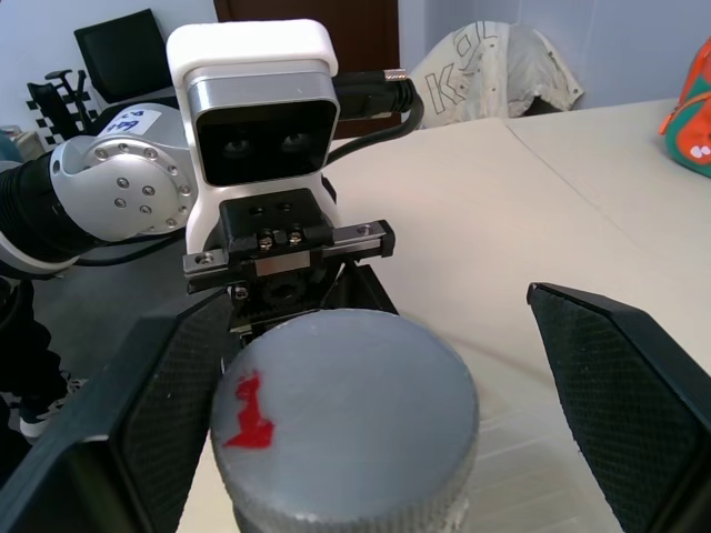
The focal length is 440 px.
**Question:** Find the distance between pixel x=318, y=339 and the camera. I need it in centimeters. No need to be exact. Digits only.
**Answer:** 8

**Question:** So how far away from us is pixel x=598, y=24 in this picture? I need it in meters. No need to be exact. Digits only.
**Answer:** 0.93

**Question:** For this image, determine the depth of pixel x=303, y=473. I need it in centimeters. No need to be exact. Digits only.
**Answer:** 6

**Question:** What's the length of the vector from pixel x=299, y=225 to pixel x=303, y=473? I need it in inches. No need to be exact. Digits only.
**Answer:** 4

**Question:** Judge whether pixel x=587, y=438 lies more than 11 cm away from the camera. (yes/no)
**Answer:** no

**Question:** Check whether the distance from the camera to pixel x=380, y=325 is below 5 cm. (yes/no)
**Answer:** no

